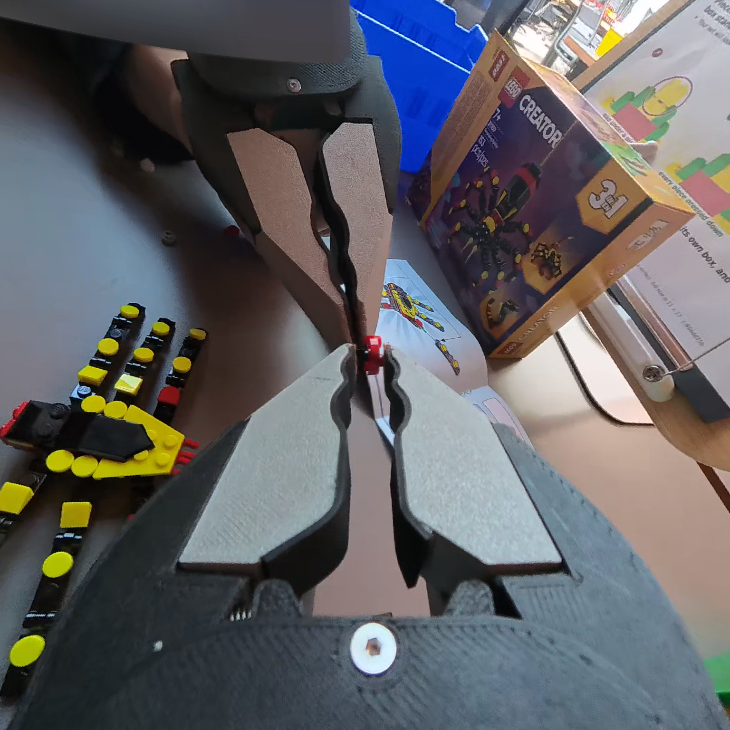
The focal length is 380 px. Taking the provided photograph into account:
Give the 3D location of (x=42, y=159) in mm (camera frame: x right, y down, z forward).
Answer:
(-194, -122, 242)

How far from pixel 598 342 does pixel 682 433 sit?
0.154 metres

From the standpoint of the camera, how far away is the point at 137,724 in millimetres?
41

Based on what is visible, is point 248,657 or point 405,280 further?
point 405,280

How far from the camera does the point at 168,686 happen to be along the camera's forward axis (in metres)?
0.044

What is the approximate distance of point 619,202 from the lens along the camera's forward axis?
21.2cm

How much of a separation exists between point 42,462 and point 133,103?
0.766 ft

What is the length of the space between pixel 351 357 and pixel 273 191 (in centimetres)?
8.1

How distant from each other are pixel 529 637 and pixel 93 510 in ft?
0.542

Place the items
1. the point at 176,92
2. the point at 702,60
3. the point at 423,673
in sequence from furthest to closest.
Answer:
1. the point at 702,60
2. the point at 176,92
3. the point at 423,673

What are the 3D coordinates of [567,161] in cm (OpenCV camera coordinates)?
(12.4, -12.3, 23.9)

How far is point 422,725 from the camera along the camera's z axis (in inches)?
1.61

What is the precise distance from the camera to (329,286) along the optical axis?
0.523ft

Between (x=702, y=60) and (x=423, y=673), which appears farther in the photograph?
(x=702, y=60)

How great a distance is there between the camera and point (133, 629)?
54 millimetres

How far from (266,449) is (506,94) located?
0.312 m

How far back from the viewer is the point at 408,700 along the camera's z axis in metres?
0.043

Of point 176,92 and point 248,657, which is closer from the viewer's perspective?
point 248,657

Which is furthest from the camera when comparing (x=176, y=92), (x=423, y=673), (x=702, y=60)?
(x=702, y=60)

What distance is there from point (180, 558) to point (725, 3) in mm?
470

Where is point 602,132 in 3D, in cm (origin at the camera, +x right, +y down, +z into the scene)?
(14.5, -14.0, 23.8)

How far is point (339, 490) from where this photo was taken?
7.6 cm

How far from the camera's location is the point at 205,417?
18.9 cm
